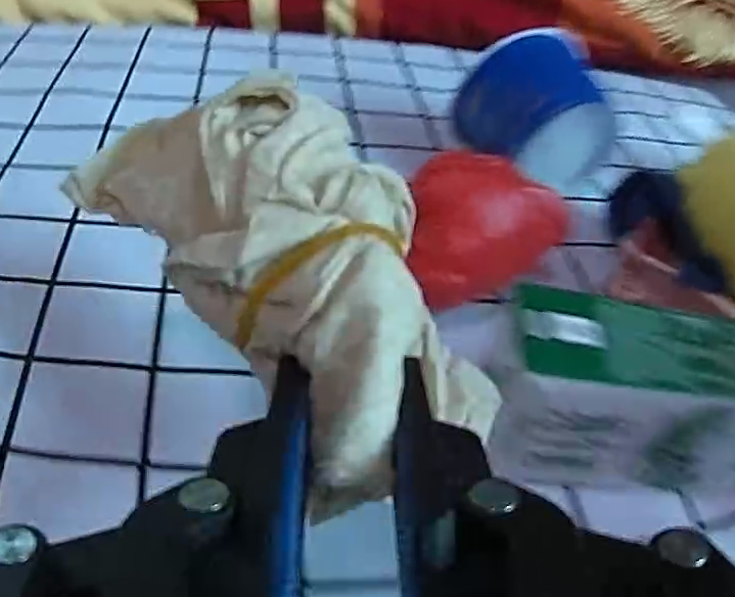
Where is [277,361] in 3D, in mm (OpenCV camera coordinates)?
(-17, 12, 117)

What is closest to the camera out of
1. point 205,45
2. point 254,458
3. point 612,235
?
point 254,458

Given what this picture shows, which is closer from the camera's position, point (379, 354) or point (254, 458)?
point (254, 458)

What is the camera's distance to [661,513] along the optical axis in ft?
0.639

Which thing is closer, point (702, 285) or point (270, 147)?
point (270, 147)

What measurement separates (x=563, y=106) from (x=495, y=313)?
10.4cm

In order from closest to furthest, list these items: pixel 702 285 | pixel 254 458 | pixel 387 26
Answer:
pixel 254 458, pixel 702 285, pixel 387 26

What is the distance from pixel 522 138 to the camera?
278 millimetres

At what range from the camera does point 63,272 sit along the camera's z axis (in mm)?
229

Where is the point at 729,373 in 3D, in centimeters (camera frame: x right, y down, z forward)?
(11.5, 2.7, 17.5)

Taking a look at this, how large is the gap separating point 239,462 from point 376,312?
37 millimetres

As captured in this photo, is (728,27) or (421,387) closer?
(421,387)

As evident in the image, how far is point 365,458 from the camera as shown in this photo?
0.332ft

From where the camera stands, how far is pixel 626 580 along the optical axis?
2.68 inches

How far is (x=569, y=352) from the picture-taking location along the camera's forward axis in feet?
0.563

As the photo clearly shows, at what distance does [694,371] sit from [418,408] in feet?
0.381

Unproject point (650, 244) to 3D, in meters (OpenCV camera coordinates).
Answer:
(0.125, -0.021, 0.256)

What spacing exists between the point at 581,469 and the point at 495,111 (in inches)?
6.82

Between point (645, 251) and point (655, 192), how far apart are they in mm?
30

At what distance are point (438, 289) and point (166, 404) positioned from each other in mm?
105

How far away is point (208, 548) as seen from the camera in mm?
72

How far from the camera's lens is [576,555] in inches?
2.67

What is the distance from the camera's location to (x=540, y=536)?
0.072m
